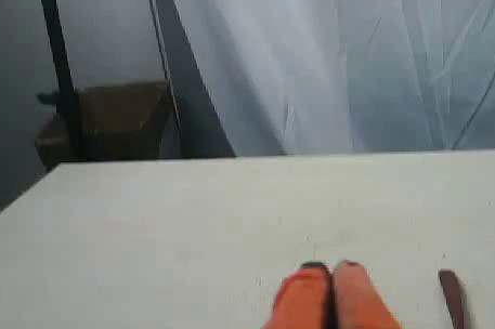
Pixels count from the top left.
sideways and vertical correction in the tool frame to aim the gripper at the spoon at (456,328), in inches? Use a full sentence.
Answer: The sideways and vertical offset from the gripper's axis to the spoon at (456,328) is 3.7 inches right and 7.4 inches down.
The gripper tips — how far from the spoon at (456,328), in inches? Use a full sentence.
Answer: The separation between the fingertips and the spoon at (456,328) measures 12.3 inches.
